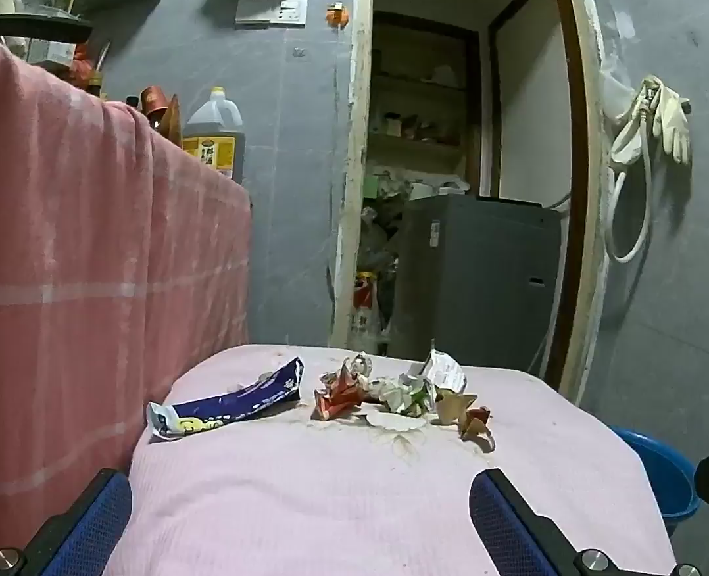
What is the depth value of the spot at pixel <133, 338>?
0.279 m.
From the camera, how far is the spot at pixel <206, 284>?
0.519 m.
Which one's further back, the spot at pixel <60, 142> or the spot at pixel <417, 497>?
The spot at pixel <417, 497>.
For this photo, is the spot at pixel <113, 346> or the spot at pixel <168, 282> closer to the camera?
The spot at pixel <113, 346>.
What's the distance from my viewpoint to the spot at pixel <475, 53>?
2.078 m.
